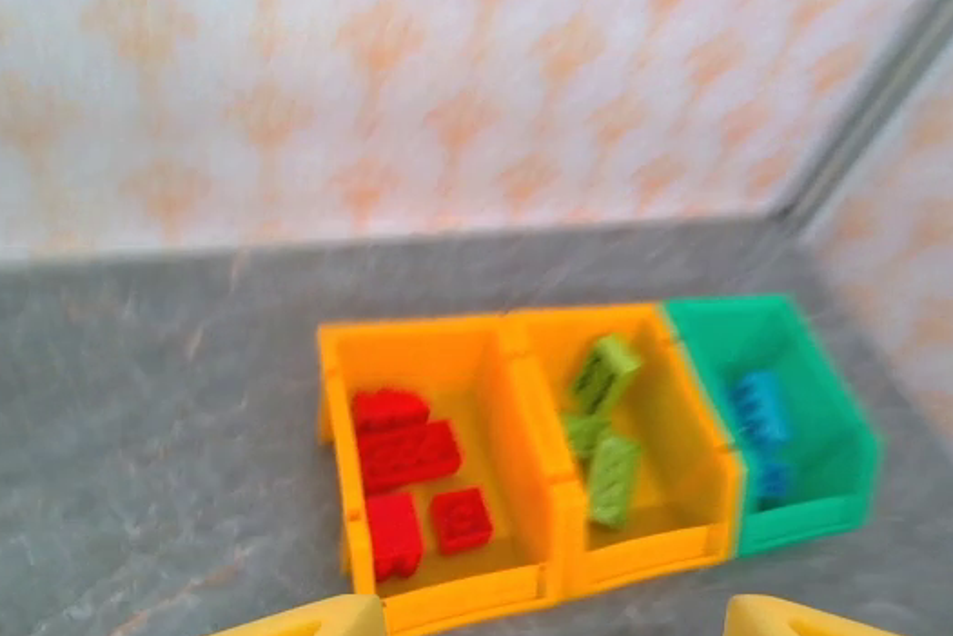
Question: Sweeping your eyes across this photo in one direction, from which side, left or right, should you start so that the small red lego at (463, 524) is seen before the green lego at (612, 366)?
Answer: Left.

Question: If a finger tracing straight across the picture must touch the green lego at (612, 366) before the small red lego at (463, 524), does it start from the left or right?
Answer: Right.

